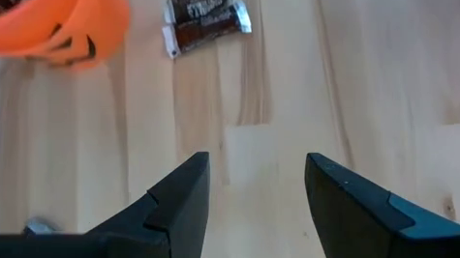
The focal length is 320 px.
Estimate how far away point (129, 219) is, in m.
0.06
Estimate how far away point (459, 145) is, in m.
0.26
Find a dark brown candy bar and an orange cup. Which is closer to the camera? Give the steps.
Dark brown candy bar: pixel (186, 36), depth ≈ 28.6 cm
Orange cup: pixel (64, 28), depth ≈ 21.4 cm
Depths: 21.4 < 28.6
Closer: orange cup
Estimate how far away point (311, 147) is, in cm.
26.4
